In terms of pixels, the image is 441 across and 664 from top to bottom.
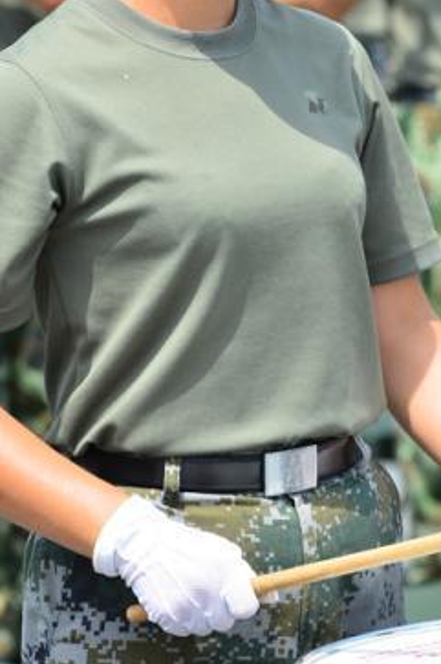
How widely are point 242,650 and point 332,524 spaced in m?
0.16

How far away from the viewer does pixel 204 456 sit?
540 centimetres

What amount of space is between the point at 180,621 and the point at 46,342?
59cm

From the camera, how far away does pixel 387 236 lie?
19.2 ft

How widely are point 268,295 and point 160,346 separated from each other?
0.12 m

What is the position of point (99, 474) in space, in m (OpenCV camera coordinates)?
(-0.12, 0.14, 5.46)

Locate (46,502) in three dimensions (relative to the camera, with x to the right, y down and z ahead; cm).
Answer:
(-16, 16, 515)

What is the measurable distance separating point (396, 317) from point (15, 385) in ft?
17.9

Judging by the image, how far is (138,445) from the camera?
17.6 feet

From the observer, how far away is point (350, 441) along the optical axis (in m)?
5.68

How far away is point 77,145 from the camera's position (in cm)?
528

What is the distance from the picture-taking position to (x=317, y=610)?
5.51 meters

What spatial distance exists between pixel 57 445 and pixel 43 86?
1.47 feet

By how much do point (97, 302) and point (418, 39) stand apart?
8.07 m

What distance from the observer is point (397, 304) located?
588cm

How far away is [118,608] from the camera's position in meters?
5.42

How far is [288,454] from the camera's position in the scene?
214 inches

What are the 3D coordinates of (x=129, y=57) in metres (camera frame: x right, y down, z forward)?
(-0.09, -0.27, 5.40)
